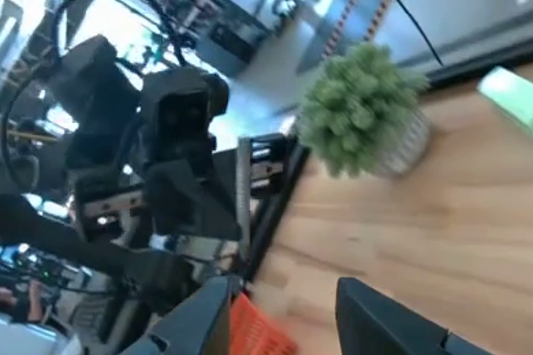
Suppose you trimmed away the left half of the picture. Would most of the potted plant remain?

yes

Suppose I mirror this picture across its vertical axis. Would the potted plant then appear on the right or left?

left

